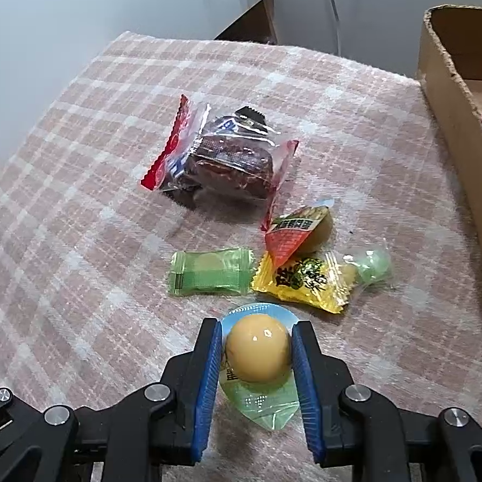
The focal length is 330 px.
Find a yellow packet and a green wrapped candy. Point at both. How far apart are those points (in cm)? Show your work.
Yellow packet: pixel (304, 279), depth ≈ 15.3 cm
Green wrapped candy: pixel (210, 271), depth ≈ 17.1 cm
Difference across the image ≈ 4.6 cm
Depth difference = 17.1 − 15.3 = 1.8 cm
Straight-line distance = √(difference across the image² + depth difference²) = √(4.6² + 1.8²) = 4.9 cm
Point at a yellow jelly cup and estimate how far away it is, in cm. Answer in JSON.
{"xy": [257, 348], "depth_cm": 11.5}
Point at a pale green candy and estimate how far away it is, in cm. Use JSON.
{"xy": [375, 264], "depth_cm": 14.7}
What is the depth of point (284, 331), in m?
0.121
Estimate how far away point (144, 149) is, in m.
0.229
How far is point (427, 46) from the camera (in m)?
0.151
